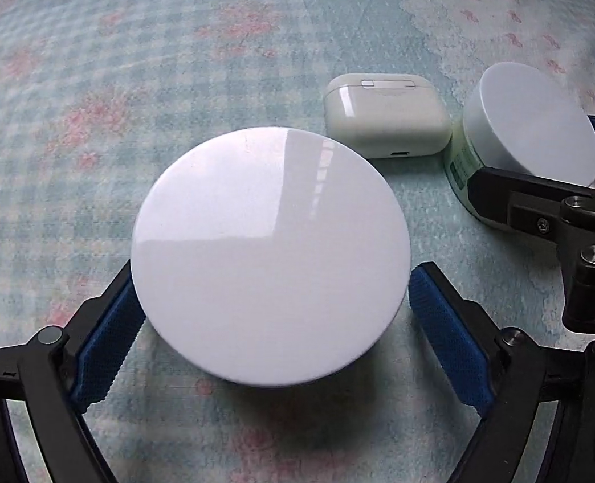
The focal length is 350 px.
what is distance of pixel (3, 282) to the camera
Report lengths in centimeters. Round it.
12 cm, roughly.
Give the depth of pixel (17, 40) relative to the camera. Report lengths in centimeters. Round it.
About 18 cm.
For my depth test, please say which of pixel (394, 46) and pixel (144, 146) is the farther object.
I think pixel (394, 46).
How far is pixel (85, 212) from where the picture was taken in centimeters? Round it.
13 cm, roughly.
